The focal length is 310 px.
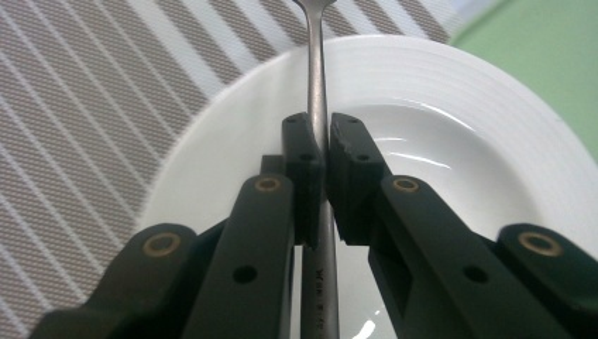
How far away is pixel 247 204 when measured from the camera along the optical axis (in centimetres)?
7.2

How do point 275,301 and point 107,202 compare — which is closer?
point 275,301

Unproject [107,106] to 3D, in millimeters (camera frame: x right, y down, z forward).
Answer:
(-93, -31, 147)

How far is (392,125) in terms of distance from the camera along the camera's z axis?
149 mm

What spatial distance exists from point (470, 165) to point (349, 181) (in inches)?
4.03

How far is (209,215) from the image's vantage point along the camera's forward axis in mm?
121

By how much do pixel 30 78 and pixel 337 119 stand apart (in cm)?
14.8

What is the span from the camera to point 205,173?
0.395 feet

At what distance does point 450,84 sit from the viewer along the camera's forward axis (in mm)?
143

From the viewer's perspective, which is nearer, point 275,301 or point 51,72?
point 275,301

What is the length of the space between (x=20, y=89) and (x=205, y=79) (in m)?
0.085

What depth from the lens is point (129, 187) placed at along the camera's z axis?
143mm

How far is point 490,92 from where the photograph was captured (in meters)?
0.145

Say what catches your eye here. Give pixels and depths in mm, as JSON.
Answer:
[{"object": "grey-and-white striped placemat", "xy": [85, 120], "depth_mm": 145}, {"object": "silver metal fork", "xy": [315, 78], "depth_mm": 109}, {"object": "round white ceramic plate", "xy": [457, 112], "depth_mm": 145}]

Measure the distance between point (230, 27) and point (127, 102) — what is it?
65 mm

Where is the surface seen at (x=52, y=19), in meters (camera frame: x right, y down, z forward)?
(-0.121, -0.074, 0.150)

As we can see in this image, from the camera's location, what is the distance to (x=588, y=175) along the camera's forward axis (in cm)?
14.4

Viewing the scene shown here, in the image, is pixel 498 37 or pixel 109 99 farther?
pixel 498 37
